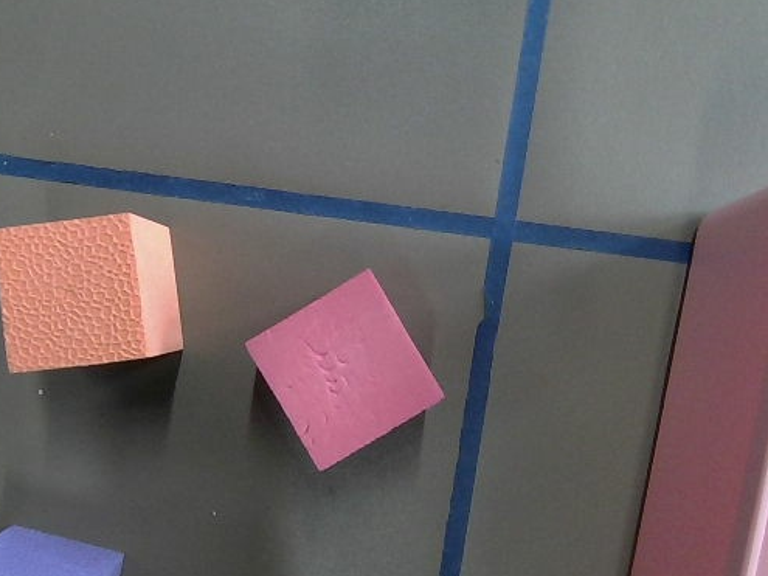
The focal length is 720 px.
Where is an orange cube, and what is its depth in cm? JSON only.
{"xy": [87, 284], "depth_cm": 29.5}
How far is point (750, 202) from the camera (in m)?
0.289
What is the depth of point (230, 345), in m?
0.353
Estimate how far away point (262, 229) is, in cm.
34.8
